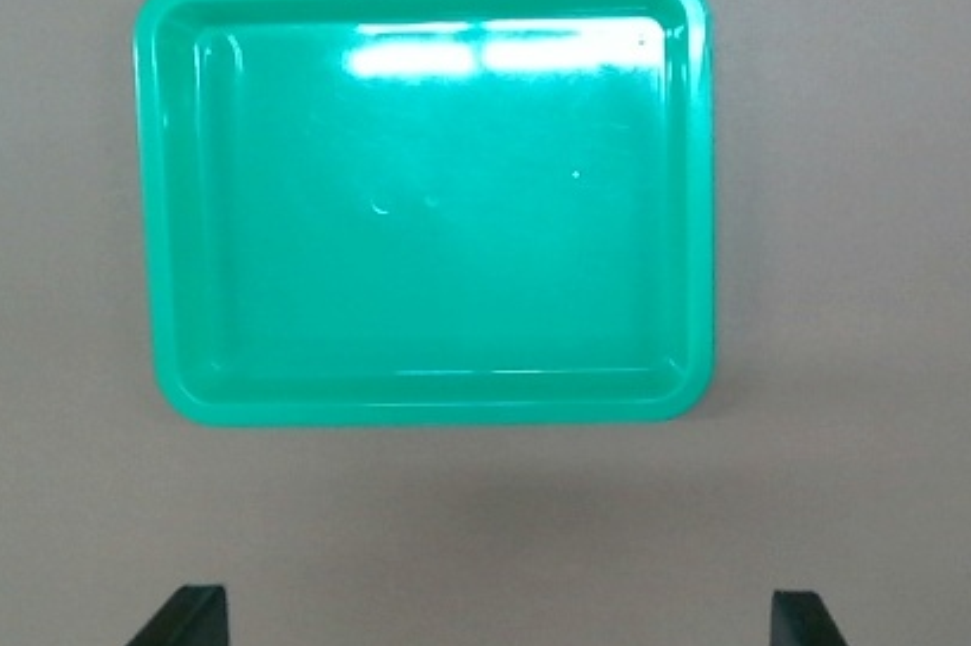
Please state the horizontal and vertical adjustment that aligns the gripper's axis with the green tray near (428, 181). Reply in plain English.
The sideways and vertical offset from the gripper's axis to the green tray near (428, 181) is 7.1 centimetres to the left and 7.6 centimetres up.
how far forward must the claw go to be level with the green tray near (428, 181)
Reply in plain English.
Along where the gripper points, the separation between its tips and the green tray near (428, 181) is 40.5 centimetres.
